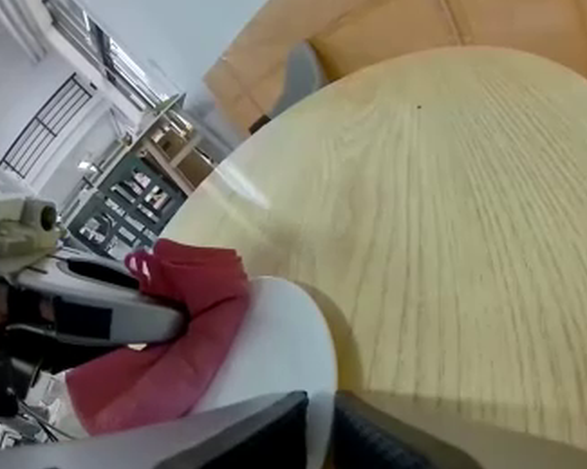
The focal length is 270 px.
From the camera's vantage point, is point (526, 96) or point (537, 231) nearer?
point (537, 231)

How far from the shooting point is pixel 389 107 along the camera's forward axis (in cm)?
25.7

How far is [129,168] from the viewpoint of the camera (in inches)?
81.04

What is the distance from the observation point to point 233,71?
1454 millimetres

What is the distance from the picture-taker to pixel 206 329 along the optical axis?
16.9cm

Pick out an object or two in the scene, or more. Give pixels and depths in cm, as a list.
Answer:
- round white plate (279, 338): 13.6 cm

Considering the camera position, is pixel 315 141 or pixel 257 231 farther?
pixel 315 141

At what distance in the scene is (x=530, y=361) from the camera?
0.068m

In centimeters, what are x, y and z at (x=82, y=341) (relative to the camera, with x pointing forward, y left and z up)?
(13.4, 12.8, -6.1)

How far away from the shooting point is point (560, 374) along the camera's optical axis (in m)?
0.058

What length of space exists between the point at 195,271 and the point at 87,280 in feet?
0.225

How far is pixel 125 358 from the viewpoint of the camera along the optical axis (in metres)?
0.148

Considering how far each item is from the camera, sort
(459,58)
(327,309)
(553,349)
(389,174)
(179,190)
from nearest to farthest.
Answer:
(553,349)
(327,309)
(389,174)
(459,58)
(179,190)

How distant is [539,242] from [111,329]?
228 millimetres

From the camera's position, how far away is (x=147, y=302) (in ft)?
0.514

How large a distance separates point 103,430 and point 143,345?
6.0cm

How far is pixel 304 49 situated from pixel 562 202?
1.125m

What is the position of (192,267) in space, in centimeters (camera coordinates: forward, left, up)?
(17.1, 6.6, -2.1)
